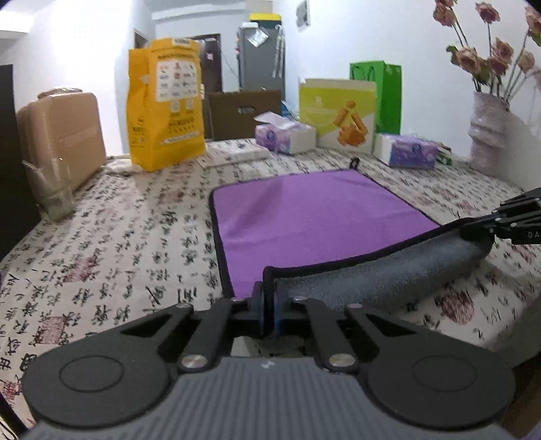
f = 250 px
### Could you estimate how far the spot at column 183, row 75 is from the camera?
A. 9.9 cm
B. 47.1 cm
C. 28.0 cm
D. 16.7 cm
B

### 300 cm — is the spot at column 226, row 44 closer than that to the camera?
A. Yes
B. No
B

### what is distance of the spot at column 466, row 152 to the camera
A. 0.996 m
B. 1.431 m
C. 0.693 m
C

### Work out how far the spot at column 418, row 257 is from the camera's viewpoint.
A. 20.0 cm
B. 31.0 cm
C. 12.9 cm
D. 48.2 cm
A

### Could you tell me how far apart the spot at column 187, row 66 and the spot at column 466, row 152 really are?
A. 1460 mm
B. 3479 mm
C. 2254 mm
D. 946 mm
D

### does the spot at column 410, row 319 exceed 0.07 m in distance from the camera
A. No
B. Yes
B

